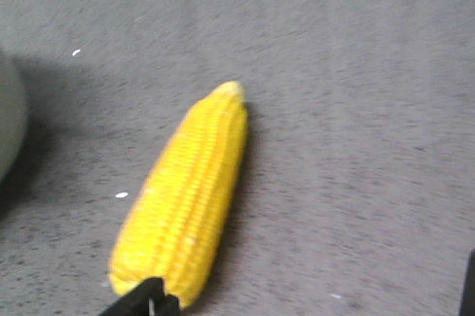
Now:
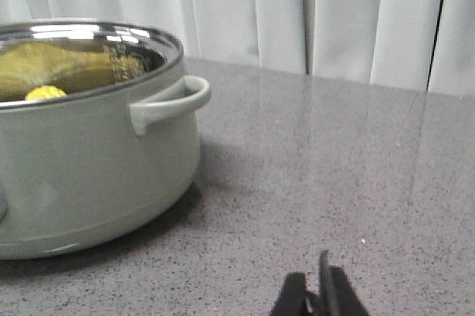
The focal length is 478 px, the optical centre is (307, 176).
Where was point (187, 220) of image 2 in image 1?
[31, 193]
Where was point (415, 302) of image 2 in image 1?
[328, 257]
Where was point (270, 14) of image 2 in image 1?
out of view
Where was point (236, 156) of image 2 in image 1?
[87, 81]
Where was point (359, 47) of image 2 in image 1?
out of view
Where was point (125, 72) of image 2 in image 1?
out of view
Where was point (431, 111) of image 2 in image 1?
out of view
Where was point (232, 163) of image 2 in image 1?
[83, 94]
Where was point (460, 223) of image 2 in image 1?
[374, 131]
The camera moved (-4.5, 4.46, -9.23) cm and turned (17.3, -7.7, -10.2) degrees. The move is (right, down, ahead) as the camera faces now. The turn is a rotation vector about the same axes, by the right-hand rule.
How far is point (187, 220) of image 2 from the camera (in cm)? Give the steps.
In image 1: (31, 193)
Lens distortion: small
Corrected for the turn = (31, 193) rotated by (-17.3, 7.7, 10.2) degrees = (90, 293)
Shift in x = 90 − 187 = -97 px
Pixels from centre = 90 − 307 = -217 px
Depth = (focal length × move right − pixels from centre × move ahead) ÷ shift = (478 × (-4.5) − (-217) × (-9.23)) ÷ (-97) = (-2151 − 2002.91) ÷ (-97) = -4153.91 ÷ (-97) = 42.8 cm
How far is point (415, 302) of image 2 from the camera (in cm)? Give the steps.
In image 1: (328, 257)
Lens distortion: small
Corrected for the turn = (328, 257) rotated by (-17.3, 7.7, 10.2) degrees = (369, 430)
Shift in y = 430 − 302 = 128 px
Pixels from centre = 430 − 176 = 254 px
Depth = (focal length × move down − pixels from centre × move ahead) ÷ shift = (478 × 4.46 − 254 × (-9.23)) ÷ 128 = (2131.88 − (-2344.42)) ÷ 128 = 4476.3 ÷ 128 = 35.0 cm
